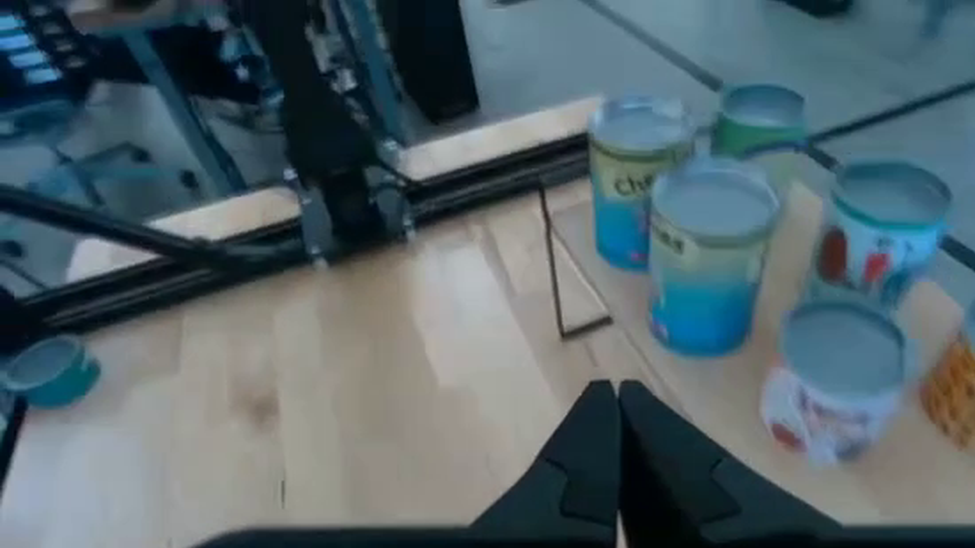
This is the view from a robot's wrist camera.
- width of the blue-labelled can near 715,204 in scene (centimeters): 6
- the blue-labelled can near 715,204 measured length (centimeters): 11
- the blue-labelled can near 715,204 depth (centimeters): 30
